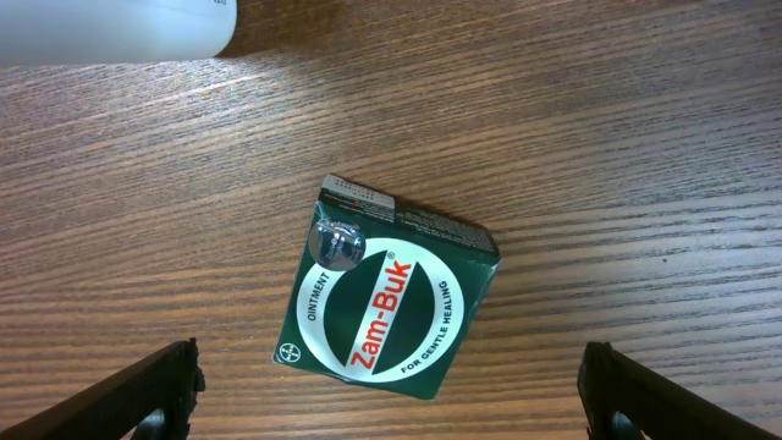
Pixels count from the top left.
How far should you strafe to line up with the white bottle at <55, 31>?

From here, 1.9 inches left.

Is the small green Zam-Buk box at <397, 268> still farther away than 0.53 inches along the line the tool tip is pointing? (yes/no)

Yes.

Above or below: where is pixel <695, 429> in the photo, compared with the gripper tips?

In the photo, pixel <695, 429> is below the gripper tips.

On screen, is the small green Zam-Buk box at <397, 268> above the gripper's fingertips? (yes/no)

Yes.

